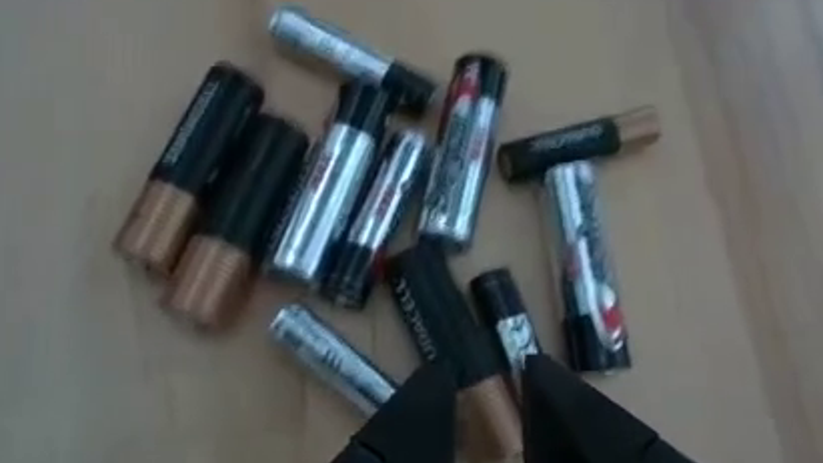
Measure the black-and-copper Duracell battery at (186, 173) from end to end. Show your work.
True span ≈ 4.8 cm
Edges: (138, 261), (241, 73)
Span in pixels = √((241 − 138)² + (261 − 73)²) = 214 px
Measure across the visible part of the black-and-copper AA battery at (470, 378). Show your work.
True span ≈ 4.8 cm
Edges: (410, 249), (508, 458)
Span in pixels = √((508 − 410)² + (458 − 249)²) = 231 px
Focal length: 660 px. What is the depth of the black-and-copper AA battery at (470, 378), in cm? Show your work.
Distance from the camera = focal length × true span ÷ span in pixels = 660 × 4.8 ÷ 231 = 13.7 cm
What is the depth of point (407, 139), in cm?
15.3
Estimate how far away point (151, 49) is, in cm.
15.8
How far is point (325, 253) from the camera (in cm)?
14.0
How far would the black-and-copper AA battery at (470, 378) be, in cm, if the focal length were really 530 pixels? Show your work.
Distance from the camera = focal length × true span ÷ span in pixels = 530 × 4.8 ÷ 231 = 11.0 cm
